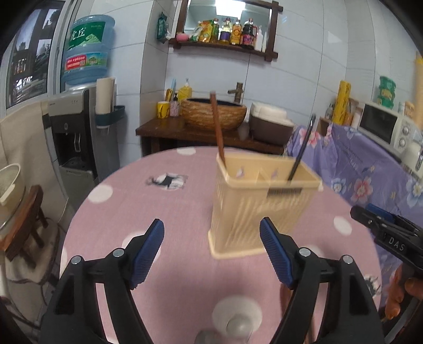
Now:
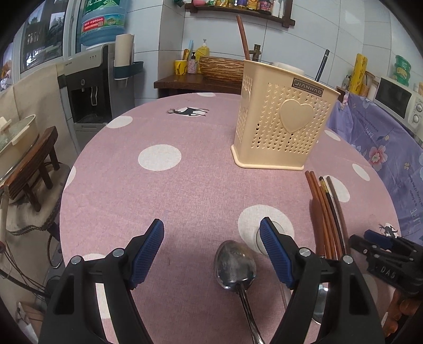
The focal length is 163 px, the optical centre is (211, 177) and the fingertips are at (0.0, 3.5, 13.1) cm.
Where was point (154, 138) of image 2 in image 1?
[134, 221]
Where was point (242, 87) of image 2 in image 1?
[214, 184]
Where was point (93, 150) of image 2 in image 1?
[78, 230]
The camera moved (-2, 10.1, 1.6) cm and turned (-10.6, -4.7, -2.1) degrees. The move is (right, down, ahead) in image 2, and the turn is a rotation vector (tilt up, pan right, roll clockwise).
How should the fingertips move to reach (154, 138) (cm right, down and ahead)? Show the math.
Same point in image 1: (134, 221)
Lens distortion: too large to triangulate
Depth by eye ~ 28.6 cm
Right of the camera ~ -10.8 cm
Down from the camera ~ -7.4 cm
Offset = (right, down, depth) - fingertips = (-10.8, -7.4, 28.6) - (0.0, 3.5, 13.1) = (-10.8, -10.9, 15.5) cm
Would the fingertips close on that exact spot? no
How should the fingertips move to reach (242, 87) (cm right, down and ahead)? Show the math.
Same point in image 1: (214, 184)
Lens distortion: too large to triangulate
Depth by eye ~ 20.9 cm
Right of the camera ~ 4.5 cm
Down from the camera ~ -13.2 cm
Offset = (right, down, depth) - fingertips = (4.5, -13.2, 20.9) - (0.0, 3.5, 13.1) = (4.5, -16.7, 7.8) cm
Would the fingertips close on that exact spot? no
